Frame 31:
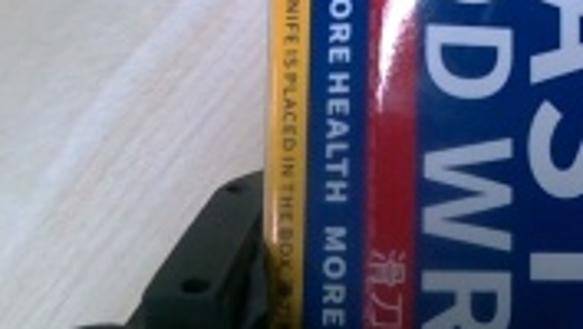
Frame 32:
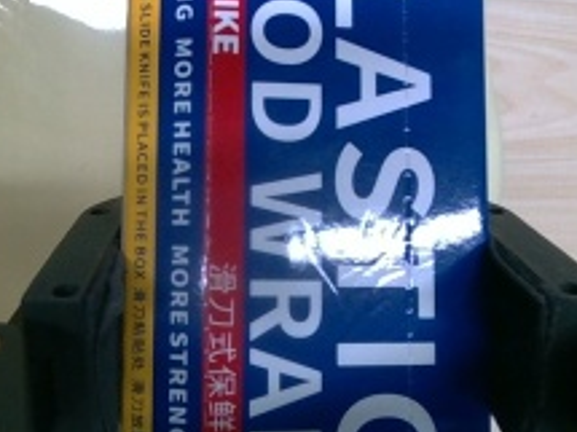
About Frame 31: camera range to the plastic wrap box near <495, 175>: 8.2 cm.
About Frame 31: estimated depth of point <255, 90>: 15.1 cm.
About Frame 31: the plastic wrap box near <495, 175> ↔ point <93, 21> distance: 9.7 cm.
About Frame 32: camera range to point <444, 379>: 8.5 cm.
